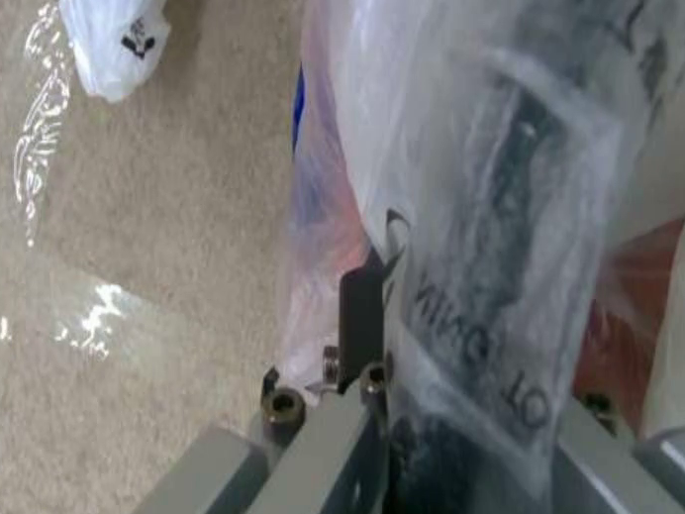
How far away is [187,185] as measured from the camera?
1.071 feet

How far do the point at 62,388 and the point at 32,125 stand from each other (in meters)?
0.134

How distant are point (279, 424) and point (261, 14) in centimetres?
26.5

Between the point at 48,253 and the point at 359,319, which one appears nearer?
the point at 359,319

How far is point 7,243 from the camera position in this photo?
1.059 feet

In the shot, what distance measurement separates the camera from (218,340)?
0.340 metres

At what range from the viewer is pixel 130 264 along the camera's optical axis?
0.330 m

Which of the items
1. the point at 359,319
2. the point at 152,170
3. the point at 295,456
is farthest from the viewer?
the point at 152,170

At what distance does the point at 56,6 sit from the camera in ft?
1.010

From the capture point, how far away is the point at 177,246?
0.331 m

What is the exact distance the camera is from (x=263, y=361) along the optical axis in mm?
344

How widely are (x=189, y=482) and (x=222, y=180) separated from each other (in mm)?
264

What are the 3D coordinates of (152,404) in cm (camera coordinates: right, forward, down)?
(-13.3, 34.2, 7.8)

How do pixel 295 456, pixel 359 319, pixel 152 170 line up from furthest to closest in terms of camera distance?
pixel 152 170, pixel 359 319, pixel 295 456

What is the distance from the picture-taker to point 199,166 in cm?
32.6

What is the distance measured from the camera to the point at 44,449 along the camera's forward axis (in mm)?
340

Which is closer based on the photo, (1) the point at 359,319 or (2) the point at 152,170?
(1) the point at 359,319

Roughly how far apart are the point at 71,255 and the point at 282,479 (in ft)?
0.992

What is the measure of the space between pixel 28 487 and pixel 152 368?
0.358 ft

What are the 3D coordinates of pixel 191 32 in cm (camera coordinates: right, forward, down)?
(-9.7, 31.5, -10.9)

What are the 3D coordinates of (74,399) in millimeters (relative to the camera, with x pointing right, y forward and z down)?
(-185, 338, 74)

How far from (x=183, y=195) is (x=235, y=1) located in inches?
3.98
